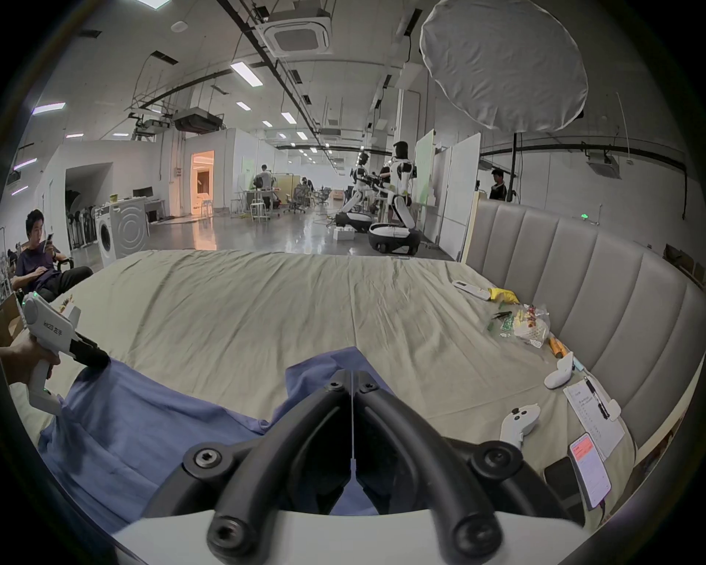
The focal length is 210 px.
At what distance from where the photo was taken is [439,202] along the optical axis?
3.252 m

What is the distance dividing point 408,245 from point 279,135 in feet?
21.610

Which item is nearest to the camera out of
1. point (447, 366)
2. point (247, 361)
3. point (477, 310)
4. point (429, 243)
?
point (247, 361)

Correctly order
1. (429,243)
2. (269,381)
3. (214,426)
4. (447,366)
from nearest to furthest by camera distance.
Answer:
(214,426) → (269,381) → (447,366) → (429,243)

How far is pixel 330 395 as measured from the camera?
81 mm

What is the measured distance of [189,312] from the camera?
415mm

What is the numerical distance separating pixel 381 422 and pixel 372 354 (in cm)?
32.3

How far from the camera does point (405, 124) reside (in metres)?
4.624

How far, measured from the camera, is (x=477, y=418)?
0.244 m

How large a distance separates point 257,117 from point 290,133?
54.95 inches

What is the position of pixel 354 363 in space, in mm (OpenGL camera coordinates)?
(2, -138, -341)

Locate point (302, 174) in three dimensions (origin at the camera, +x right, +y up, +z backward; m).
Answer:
(-1.671, 3.596, -6.186)

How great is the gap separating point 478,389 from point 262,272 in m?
0.702

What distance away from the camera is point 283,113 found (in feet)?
17.211

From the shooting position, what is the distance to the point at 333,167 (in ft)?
20.400

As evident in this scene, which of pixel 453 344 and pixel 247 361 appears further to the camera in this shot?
pixel 453 344

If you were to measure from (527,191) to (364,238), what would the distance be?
5677 millimetres

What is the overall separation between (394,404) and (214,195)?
7658 mm

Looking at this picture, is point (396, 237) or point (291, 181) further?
point (291, 181)

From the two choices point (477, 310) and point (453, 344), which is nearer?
point (453, 344)

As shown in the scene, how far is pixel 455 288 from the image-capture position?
681mm

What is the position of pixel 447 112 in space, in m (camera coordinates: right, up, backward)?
(2.910, 5.250, -4.593)

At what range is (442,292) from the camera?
64.5 cm
